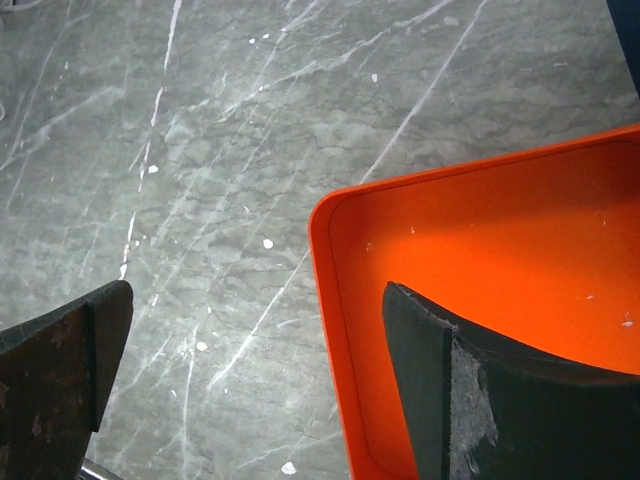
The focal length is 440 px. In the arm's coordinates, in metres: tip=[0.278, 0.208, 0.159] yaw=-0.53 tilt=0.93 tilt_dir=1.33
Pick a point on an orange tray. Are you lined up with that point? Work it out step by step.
Orange tray: at (522, 229)
Where the gripper would land if lowered straight down: (344, 268)
Gap right in the picture ≈ 0.104 m
Gap up in the picture ≈ 0.025 m
Picture right, in the arm's axes = (cos(yaw), sin(yaw)) = (cos(-0.53), sin(-0.53)) = (0.863, -0.506)
Picture up, in the arm's axes = (-sin(yaw), cos(yaw)) = (0.506, 0.863)
Move = gap right × picture right + gap up × picture up = 0.104 × (0.863, -0.506) + 0.025 × (0.506, 0.863) = (0.102, -0.031) m
Target = tip + move = (0.278, 0.208) + (0.102, -0.031) = (0.380, 0.177) m
Distance to move = √(0.102² + (-0.031)²) = 0.107 m
Lined up (within 0.02 m)? 0.107 ≥ 0.02, so no
